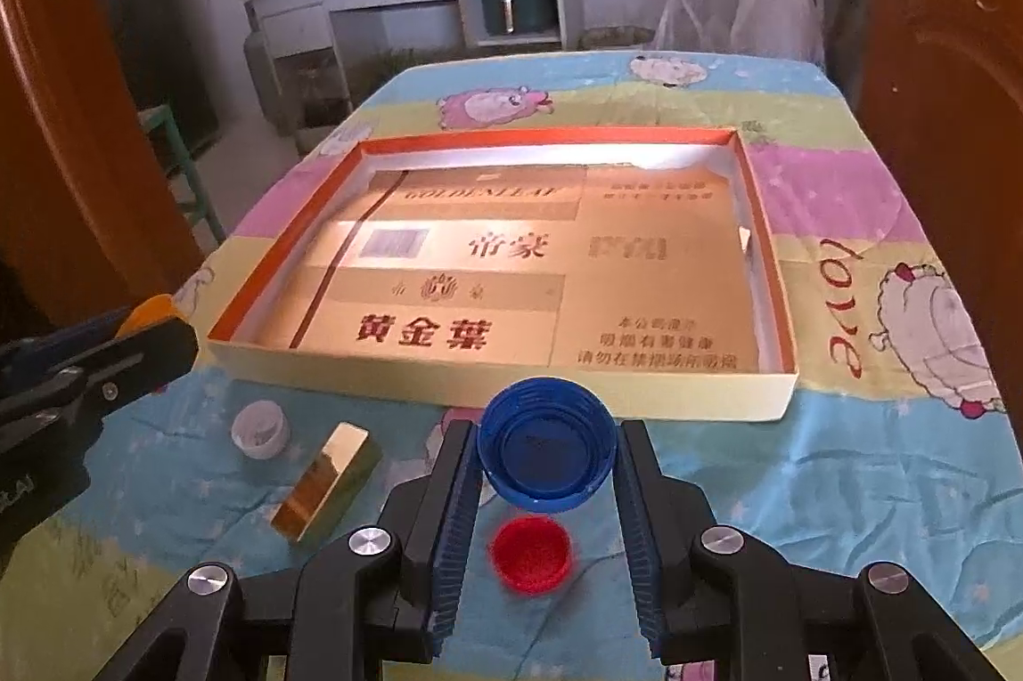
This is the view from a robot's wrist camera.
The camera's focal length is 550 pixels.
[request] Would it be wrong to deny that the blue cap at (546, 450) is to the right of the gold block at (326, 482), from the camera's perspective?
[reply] yes
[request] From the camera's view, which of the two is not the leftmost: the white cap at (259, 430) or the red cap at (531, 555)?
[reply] the red cap
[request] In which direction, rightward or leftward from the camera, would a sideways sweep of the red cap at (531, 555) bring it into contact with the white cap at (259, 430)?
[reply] leftward
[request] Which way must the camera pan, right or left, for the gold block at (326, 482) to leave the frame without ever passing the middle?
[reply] right
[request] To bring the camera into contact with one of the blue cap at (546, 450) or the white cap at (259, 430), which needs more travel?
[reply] the white cap
